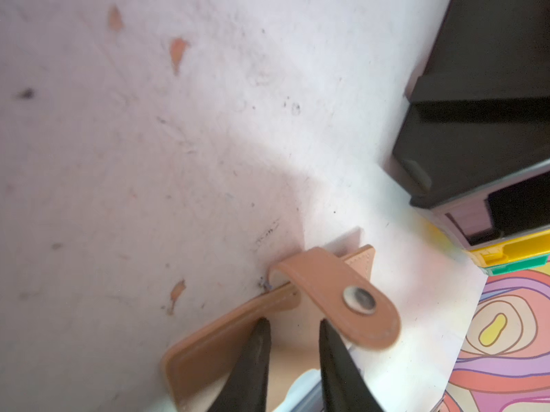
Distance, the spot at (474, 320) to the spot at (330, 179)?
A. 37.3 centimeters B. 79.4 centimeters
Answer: B.
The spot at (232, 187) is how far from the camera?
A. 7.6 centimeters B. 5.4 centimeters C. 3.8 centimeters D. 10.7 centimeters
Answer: A.
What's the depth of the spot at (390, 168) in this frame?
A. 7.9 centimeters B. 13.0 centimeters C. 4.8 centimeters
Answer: B.
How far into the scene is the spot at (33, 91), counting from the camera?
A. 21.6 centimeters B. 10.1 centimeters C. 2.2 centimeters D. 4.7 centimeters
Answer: D.
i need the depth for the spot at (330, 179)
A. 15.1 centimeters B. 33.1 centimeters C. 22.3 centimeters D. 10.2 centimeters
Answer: D.
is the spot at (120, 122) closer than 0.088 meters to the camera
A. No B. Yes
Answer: B.
